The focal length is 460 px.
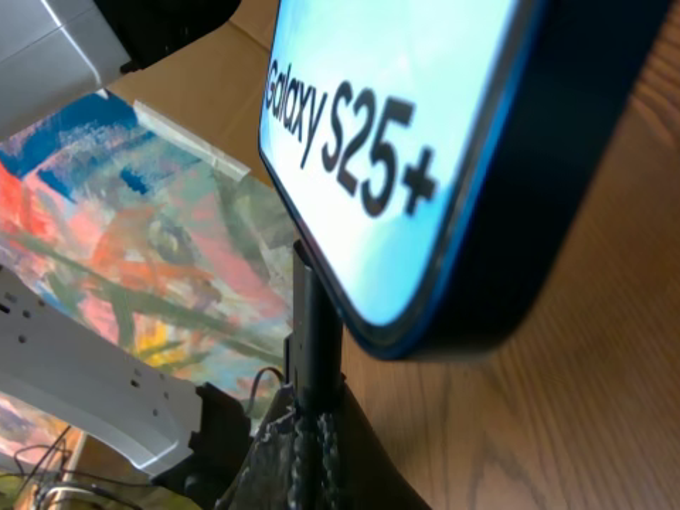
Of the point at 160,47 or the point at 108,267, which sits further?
the point at 108,267

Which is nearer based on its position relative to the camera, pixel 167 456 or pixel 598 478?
pixel 598 478

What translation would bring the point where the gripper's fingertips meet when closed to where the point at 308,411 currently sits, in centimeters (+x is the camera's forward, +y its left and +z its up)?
(-1.3, -0.3, 0.6)

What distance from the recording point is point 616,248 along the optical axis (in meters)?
0.339

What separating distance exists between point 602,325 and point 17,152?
943 mm

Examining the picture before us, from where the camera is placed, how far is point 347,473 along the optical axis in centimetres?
6.5

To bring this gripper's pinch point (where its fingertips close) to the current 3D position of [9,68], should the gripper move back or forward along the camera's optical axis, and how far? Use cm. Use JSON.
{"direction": "forward", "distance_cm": 7.6}

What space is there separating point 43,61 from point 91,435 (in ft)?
0.866

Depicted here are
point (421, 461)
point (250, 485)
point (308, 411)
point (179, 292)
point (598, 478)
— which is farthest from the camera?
point (179, 292)

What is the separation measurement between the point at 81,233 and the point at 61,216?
0.054 metres

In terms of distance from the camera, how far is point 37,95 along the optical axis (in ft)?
0.594

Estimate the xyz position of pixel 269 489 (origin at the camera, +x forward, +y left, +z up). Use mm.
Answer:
(61, 9, -31)

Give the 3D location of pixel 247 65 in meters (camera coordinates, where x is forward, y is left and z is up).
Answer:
(0.733, 0.151, 0.307)

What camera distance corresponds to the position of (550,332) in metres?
0.350

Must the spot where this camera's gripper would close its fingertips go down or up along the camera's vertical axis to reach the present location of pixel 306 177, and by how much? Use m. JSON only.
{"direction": "up", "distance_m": 0.044}

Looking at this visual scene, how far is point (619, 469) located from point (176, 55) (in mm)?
753

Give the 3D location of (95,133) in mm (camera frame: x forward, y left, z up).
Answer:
(797, 445, 221)

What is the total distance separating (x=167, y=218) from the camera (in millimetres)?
932

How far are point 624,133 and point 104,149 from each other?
801mm

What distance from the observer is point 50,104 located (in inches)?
7.39

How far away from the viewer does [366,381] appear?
481mm

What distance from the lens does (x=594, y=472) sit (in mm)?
285

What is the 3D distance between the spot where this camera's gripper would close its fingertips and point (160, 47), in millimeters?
158

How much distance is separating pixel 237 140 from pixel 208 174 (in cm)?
9.9

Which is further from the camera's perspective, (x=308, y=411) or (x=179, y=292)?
(x=179, y=292)

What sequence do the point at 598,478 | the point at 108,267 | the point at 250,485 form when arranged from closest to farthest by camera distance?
the point at 250,485 → the point at 598,478 → the point at 108,267

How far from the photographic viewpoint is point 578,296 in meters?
0.344
